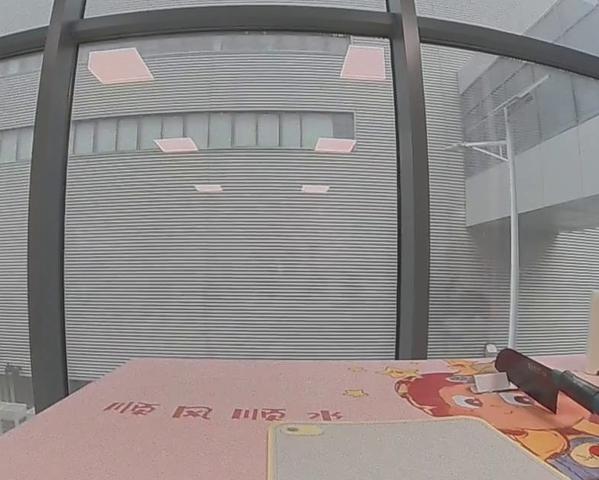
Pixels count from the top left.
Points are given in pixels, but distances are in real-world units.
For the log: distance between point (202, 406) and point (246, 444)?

0.13 meters.

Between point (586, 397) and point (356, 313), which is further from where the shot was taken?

Point (356, 313).

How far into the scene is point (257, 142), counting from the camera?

1.58 meters.

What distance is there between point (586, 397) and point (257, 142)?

1.42 meters.

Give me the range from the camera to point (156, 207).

1.52 meters.

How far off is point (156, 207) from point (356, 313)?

0.90 meters.

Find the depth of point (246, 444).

0.38 meters.

